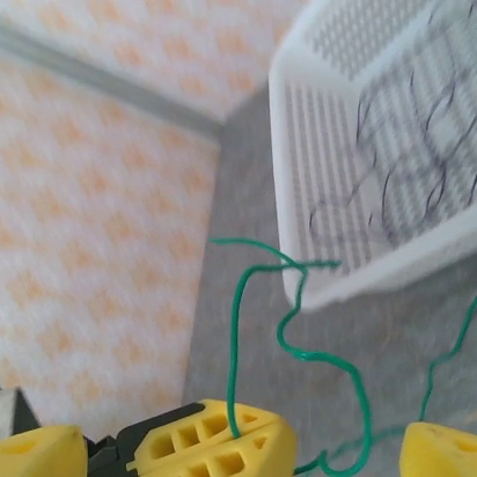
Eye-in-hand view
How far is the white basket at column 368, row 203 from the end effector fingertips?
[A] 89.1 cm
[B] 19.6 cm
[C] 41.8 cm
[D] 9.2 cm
C
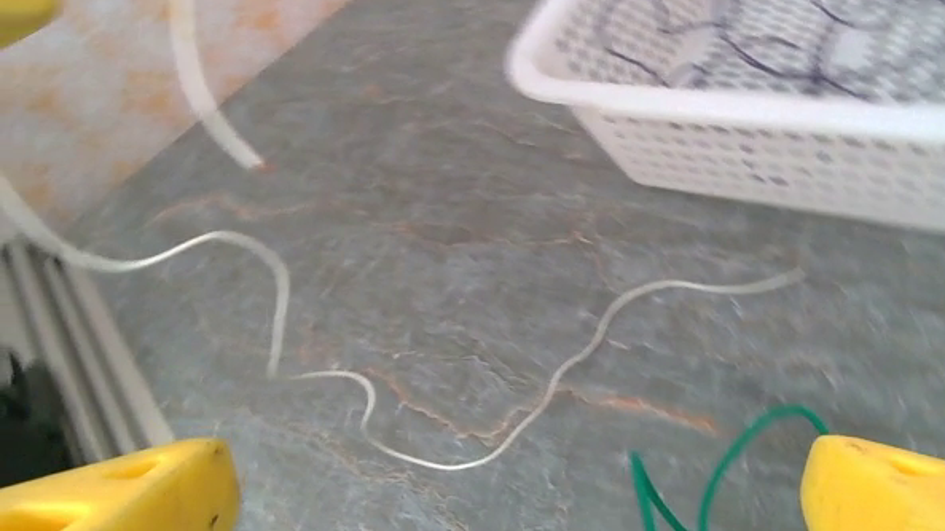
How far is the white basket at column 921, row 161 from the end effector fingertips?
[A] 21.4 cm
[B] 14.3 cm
A
